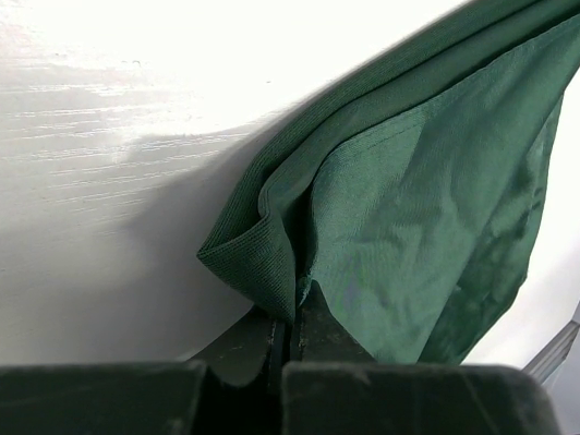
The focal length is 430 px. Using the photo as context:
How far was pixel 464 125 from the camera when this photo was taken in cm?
18.1

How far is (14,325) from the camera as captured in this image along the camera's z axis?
0.099m

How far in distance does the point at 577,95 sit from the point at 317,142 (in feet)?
0.764

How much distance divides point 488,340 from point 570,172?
0.153 meters

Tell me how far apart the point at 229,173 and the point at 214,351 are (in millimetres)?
55

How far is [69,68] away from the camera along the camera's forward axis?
88 millimetres

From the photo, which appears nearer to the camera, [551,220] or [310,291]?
[310,291]

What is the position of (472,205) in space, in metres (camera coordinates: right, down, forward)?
(0.091, -0.006, 0.209)

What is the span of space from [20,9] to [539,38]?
200 mm

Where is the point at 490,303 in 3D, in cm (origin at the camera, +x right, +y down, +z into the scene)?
(13.8, 5.9, 28.4)

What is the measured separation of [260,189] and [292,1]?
5.1cm

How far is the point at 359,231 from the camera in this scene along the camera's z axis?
0.516 ft

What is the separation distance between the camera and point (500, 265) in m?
0.272

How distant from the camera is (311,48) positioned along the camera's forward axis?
0.124 metres

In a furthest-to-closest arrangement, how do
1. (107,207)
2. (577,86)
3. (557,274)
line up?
(557,274) → (577,86) → (107,207)

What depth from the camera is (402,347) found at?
0.216 m

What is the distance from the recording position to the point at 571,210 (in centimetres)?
37.0

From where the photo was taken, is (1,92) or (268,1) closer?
(1,92)

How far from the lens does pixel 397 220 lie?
0.564ft

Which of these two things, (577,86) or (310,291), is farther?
(577,86)

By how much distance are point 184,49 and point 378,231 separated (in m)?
0.098

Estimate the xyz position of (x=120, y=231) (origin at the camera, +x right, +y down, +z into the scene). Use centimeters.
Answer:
(-4.2, 0.4, 10.8)

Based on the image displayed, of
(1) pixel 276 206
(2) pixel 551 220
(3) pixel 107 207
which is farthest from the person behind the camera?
(2) pixel 551 220
